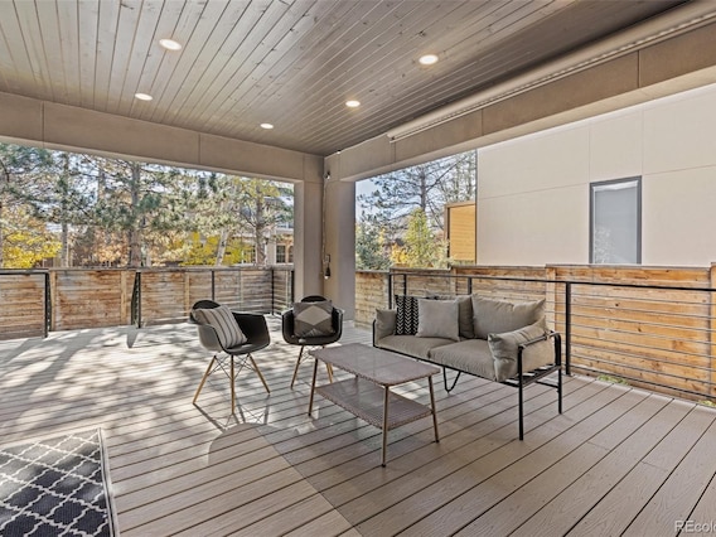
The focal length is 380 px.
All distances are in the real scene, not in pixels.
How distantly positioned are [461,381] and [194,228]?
21.5ft

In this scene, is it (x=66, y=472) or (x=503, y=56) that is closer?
(x=66, y=472)

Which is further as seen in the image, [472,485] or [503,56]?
[503,56]

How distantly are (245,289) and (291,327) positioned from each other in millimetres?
4186

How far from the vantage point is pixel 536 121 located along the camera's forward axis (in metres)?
3.64

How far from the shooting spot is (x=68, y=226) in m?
6.96

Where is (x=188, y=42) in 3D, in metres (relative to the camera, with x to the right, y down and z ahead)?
(-1.37, -1.83, 3.08)

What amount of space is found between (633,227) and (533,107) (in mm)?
2543

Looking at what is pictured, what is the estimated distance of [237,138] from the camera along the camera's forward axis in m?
5.68

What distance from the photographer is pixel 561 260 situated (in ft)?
18.6

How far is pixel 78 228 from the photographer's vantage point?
23.2 feet

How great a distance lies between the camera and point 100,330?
6.11 m

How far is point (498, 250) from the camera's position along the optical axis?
21.3ft

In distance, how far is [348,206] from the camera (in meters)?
6.58

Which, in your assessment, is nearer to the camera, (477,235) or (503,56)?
(503,56)

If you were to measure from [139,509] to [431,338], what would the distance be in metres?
2.48

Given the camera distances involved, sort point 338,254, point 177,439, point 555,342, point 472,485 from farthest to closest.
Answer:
point 338,254 → point 555,342 → point 177,439 → point 472,485

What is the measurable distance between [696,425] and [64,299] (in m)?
8.00

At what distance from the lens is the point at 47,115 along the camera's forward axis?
14.4ft

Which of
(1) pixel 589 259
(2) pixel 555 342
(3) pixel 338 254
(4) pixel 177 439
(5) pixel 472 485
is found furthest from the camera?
(3) pixel 338 254

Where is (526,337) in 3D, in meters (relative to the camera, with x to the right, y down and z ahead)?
(1.23, 0.50, 2.81)

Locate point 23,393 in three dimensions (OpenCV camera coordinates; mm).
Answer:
(-2947, 1103, 3326)

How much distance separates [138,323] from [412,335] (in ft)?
16.8
